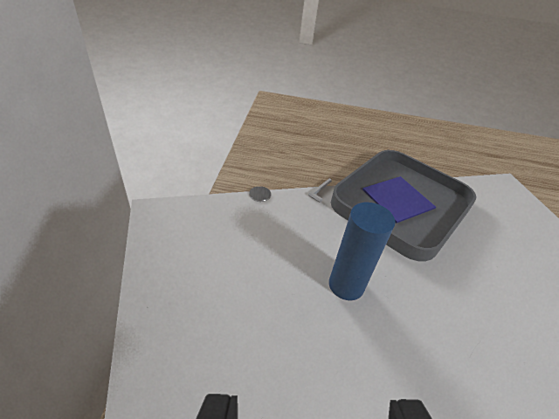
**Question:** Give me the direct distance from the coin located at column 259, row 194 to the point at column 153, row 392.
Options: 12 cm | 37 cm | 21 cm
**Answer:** 21 cm

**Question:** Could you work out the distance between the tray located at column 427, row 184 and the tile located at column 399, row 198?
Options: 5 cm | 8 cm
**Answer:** 5 cm

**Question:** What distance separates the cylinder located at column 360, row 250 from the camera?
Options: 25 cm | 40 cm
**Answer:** 25 cm

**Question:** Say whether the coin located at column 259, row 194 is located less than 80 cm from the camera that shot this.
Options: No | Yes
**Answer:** Yes

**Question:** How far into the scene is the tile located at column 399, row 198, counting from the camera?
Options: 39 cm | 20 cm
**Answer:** 39 cm

